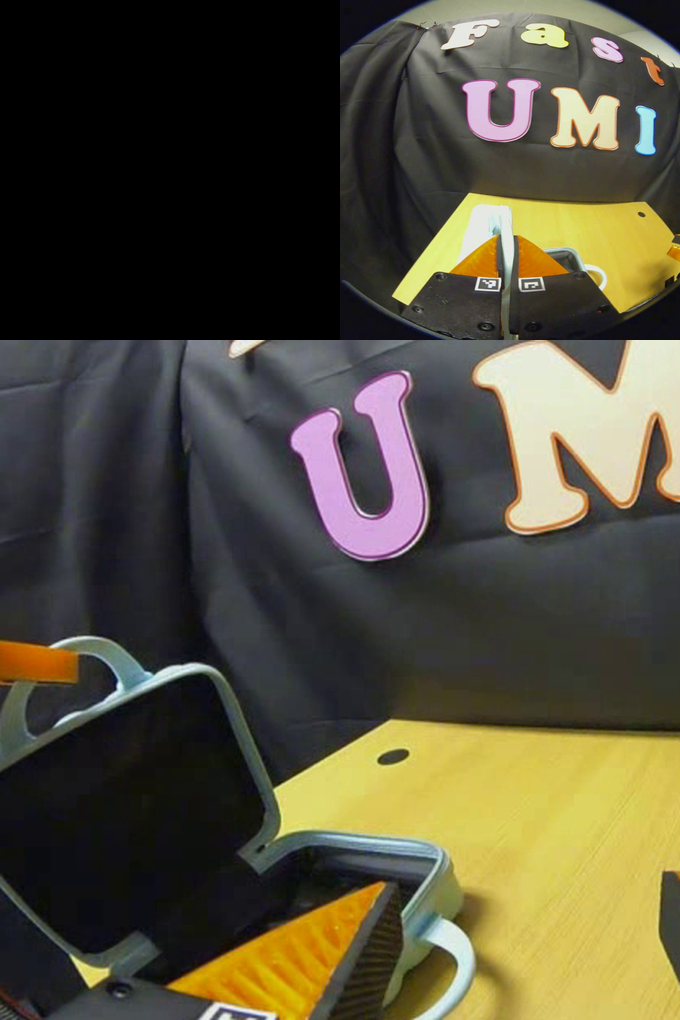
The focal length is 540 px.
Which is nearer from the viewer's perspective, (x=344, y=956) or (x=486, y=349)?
(x=344, y=956)

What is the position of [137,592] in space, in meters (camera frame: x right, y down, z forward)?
(-0.442, -0.196, 1.048)

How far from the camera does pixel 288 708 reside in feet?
3.617

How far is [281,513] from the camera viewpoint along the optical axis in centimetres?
92.8

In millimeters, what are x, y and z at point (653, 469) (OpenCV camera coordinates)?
(358, -296, 501)

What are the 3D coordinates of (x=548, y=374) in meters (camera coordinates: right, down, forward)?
(0.236, -0.459, 0.541)

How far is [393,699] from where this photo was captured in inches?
35.57

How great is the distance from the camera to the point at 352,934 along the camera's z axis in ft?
0.410

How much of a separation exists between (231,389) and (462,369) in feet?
1.849

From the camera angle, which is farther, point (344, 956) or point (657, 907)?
point (657, 907)

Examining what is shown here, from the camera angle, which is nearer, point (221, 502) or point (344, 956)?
point (344, 956)

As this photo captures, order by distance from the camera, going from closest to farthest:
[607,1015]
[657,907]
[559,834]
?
1. [607,1015]
2. [657,907]
3. [559,834]

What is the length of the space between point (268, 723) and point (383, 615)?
17.82 inches

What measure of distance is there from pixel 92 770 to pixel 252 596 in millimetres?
710

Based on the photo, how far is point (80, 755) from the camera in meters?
0.387

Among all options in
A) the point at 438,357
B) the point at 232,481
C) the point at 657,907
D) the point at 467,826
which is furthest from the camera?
the point at 232,481

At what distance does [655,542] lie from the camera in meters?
0.532

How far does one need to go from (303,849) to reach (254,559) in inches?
26.92

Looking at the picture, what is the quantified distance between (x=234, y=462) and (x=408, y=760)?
29.08 inches

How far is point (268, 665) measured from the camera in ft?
3.573

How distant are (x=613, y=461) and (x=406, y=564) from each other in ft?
1.170

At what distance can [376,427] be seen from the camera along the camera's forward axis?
0.723 metres

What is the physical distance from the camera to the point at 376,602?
2.780ft
